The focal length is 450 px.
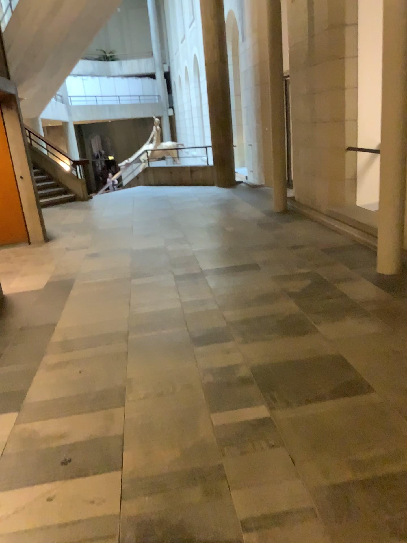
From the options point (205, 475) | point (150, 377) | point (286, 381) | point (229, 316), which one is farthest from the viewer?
point (229, 316)

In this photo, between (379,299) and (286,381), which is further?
(379,299)

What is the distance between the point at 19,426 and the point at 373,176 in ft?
12.0

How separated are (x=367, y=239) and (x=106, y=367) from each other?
3.06 meters

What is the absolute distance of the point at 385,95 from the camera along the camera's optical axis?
370cm

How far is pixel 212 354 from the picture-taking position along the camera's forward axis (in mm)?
3004

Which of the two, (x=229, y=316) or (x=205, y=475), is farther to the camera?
(x=229, y=316)

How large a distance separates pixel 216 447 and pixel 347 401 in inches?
29.7

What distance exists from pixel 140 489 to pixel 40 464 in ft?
1.76

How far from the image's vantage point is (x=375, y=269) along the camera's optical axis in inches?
163

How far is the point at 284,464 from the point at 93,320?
7.22 ft

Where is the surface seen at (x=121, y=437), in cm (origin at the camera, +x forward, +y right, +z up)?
(227, -41, -86)

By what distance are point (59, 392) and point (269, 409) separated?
1257 mm

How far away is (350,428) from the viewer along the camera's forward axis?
2180 millimetres

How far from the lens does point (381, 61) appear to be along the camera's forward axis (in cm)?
377

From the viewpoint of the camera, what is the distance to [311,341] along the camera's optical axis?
305 cm

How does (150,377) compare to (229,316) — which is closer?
(150,377)

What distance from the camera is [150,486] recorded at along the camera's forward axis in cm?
195

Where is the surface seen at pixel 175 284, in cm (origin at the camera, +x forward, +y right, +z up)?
(434, -25, -18)

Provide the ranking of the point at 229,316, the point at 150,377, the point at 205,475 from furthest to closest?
the point at 229,316
the point at 150,377
the point at 205,475

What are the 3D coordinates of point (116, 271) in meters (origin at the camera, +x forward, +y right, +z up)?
(4.94, -0.94, -0.06)

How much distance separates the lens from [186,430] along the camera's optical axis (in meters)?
2.28

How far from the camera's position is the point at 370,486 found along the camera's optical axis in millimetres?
1838
